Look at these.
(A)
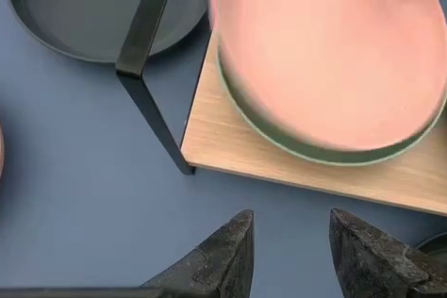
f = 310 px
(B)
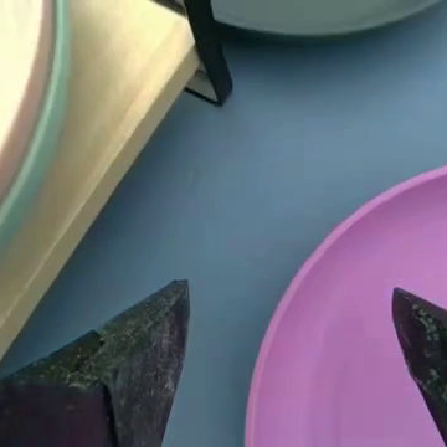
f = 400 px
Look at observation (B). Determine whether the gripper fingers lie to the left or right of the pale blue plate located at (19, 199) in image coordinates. Right
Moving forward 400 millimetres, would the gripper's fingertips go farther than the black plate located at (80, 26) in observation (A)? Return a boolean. True
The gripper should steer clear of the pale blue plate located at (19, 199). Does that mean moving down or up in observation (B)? Down
